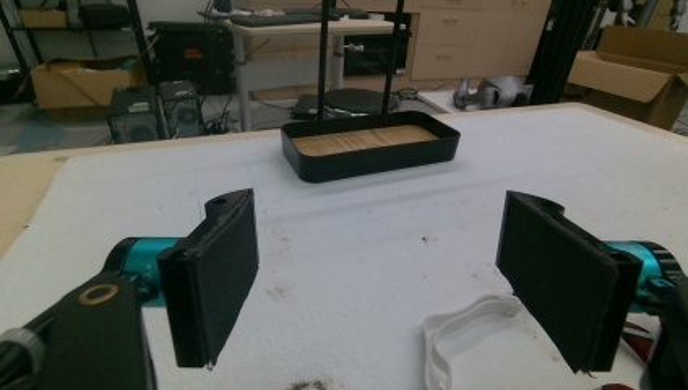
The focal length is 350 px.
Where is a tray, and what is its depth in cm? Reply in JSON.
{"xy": [344, 153], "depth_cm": 35.5}
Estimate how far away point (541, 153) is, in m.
0.45
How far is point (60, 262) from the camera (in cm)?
25.0
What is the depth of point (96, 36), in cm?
235.2
